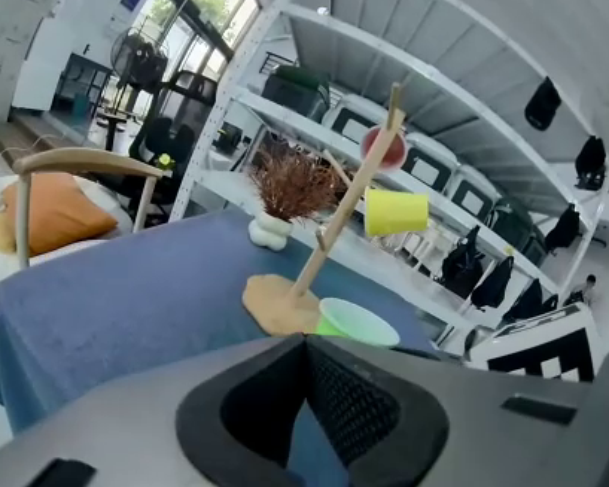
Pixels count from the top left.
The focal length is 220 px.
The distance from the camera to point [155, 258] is 0.290 m.
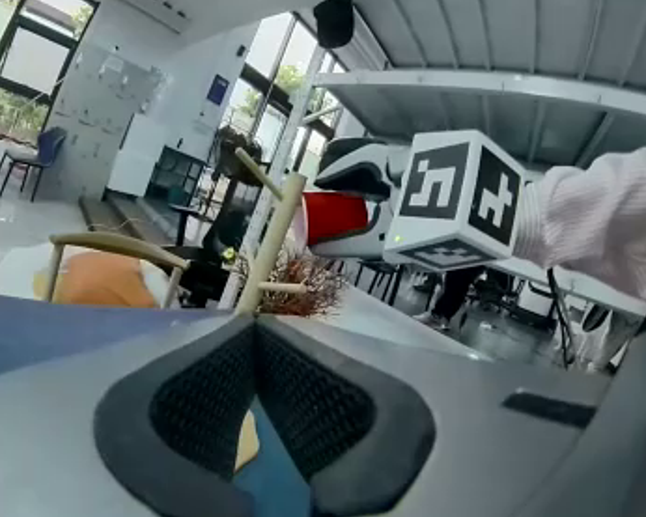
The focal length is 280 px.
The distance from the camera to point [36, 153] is 1.825 m.
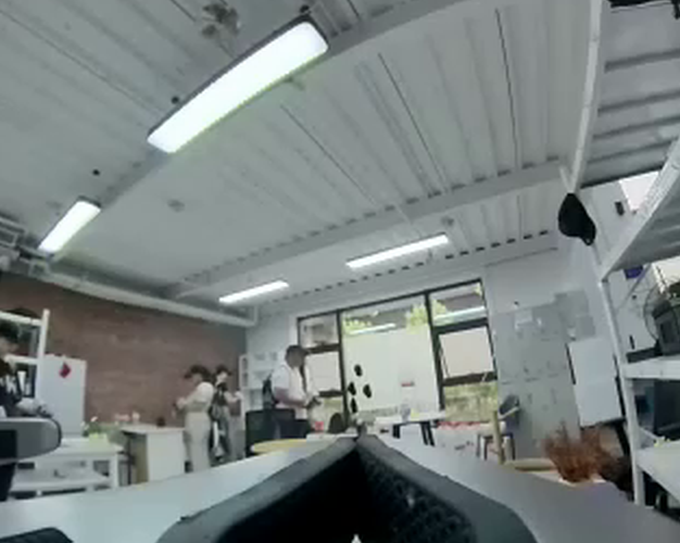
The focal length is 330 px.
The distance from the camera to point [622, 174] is 1.190 m.
